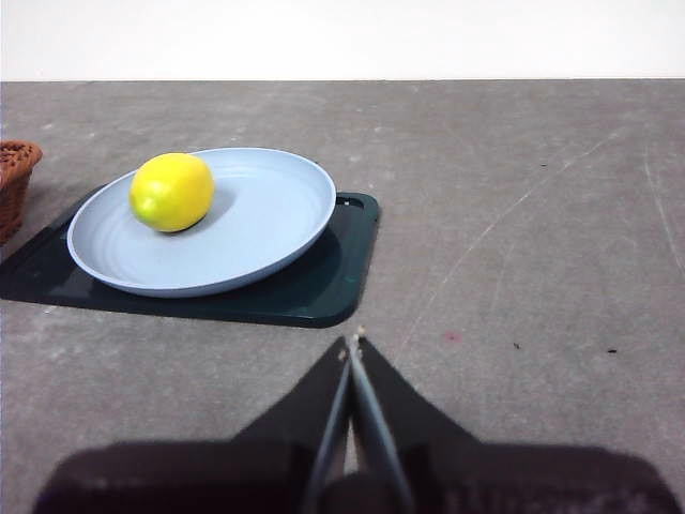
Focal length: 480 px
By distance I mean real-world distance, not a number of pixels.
The distance separating the spot at column 240, row 136 and the spot at column 287, row 218 is roughly 23 centimeters.
Seen from the camera, the spot at column 486, row 92 lies at a depth of 66 centimeters.
In this image, the spot at column 621, row 274 is behind the spot at column 402, row 423 by roughly 25 centimeters.
Between the spot at column 240, row 136 and the spot at column 639, row 207, the lens is nearest to the spot at column 639, row 207.
Between the spot at column 287, row 218 and the spot at column 638, row 396, the one lying at greater depth is the spot at column 287, row 218.
The direct distance between the spot at column 621, row 274 and the spot at column 638, row 396 works out to 11 centimeters.
